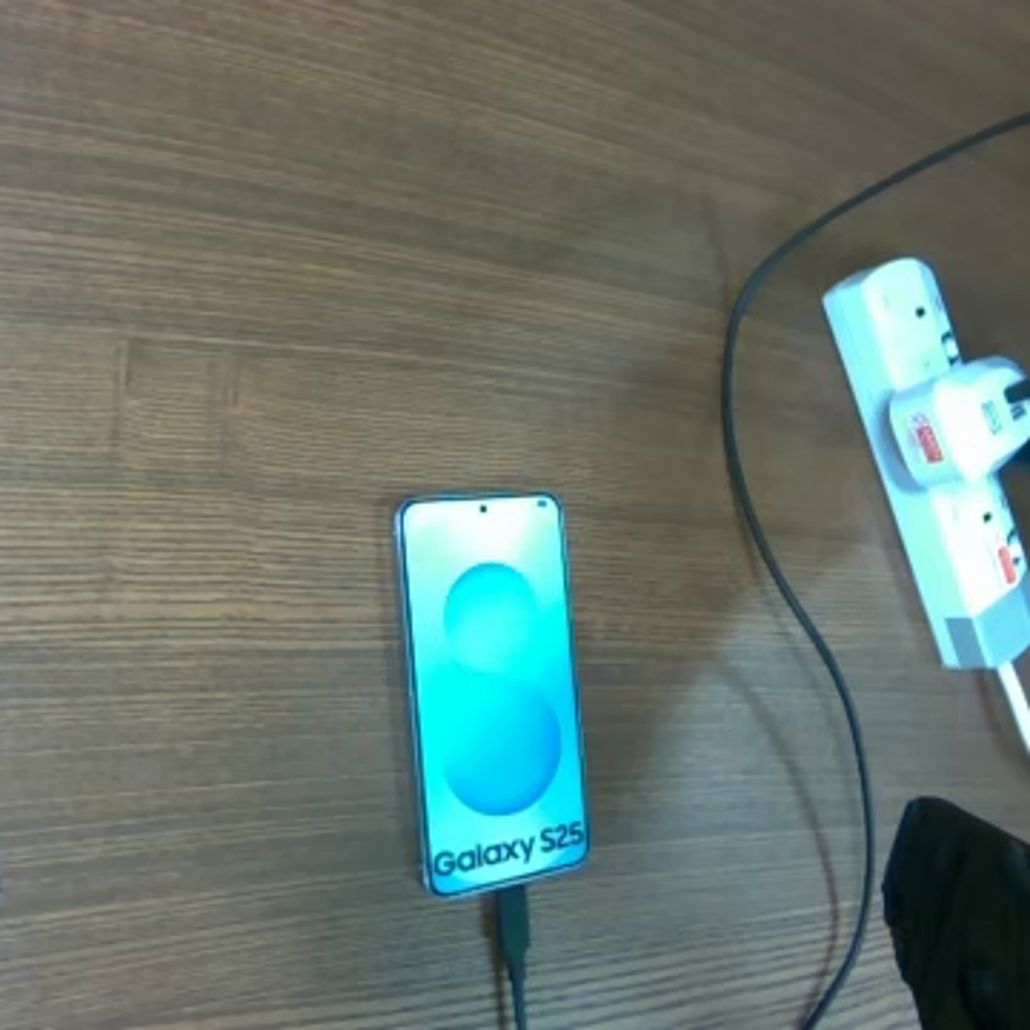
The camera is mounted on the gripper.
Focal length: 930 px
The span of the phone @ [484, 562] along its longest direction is 0.145 meters.
